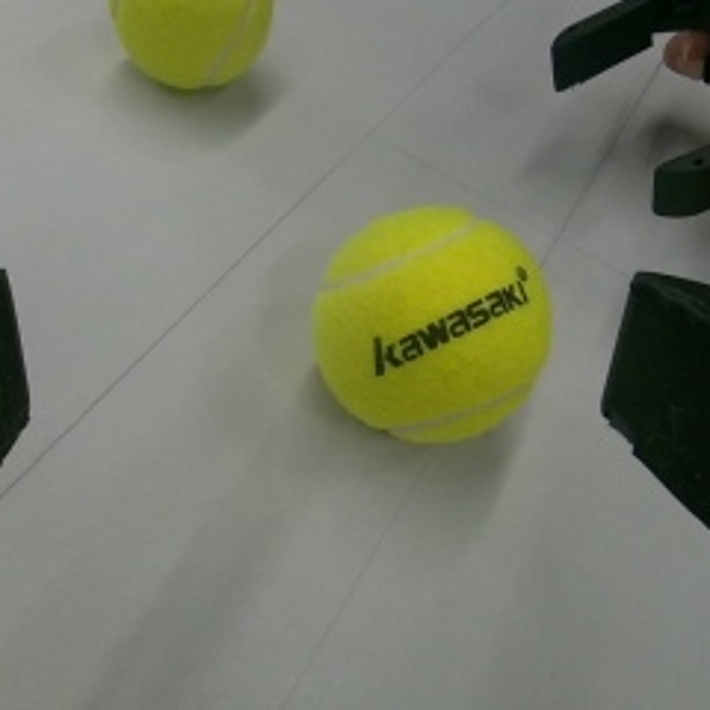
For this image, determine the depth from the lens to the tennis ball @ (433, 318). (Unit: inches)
6.1 inches

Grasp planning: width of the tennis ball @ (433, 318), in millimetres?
61 millimetres

